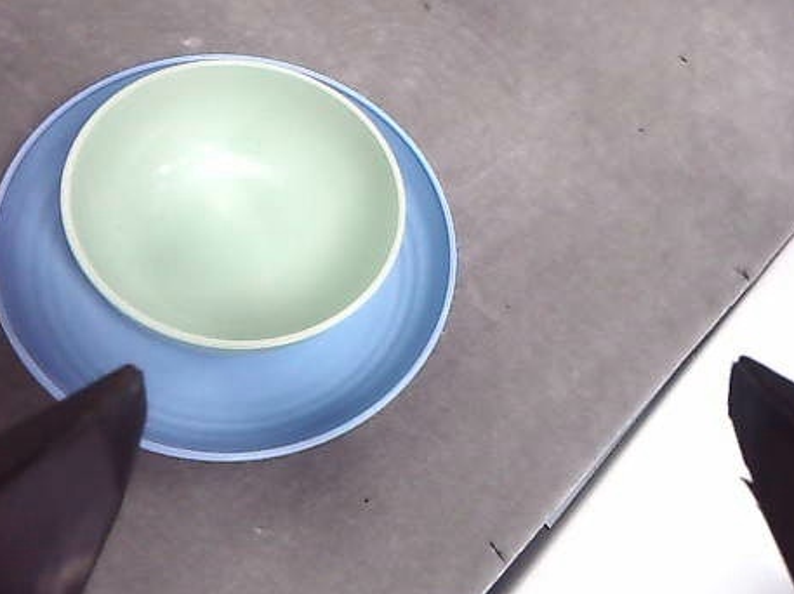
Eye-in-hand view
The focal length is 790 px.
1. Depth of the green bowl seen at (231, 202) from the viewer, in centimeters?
Roughly 38.1 cm.
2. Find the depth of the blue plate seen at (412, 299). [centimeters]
Roughly 37.5 cm.
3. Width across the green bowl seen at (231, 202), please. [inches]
Roughly 5.7 in.
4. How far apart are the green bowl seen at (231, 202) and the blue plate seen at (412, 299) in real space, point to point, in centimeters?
Roughly 9.9 cm.
